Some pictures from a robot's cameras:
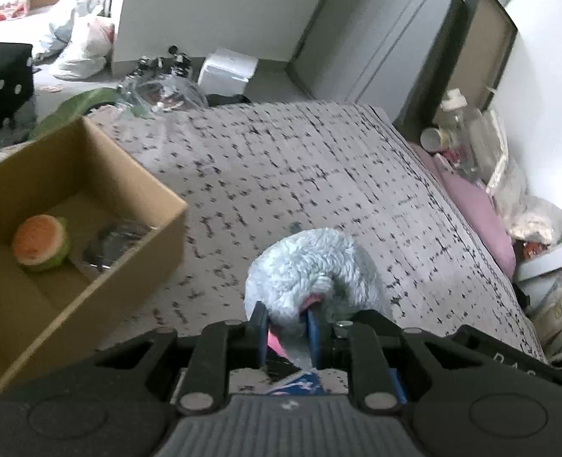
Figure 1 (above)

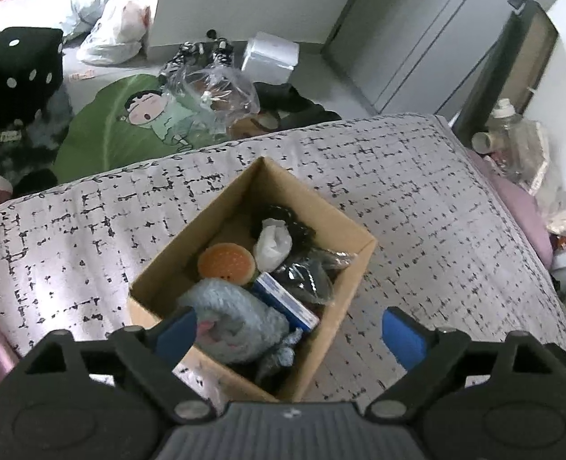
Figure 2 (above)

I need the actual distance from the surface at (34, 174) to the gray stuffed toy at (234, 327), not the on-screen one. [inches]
33.2 inches
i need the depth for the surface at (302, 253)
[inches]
14.0 inches
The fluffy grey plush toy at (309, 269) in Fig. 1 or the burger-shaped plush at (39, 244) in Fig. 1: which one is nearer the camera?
The fluffy grey plush toy
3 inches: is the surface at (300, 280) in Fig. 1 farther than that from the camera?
Yes
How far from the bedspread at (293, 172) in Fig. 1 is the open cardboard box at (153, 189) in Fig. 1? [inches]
8.9 inches
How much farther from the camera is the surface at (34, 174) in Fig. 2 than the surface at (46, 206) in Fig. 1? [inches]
19.2 inches
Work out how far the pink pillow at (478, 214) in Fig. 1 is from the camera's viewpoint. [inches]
21.5 inches
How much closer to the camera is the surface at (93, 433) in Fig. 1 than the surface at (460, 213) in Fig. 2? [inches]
19.8 inches
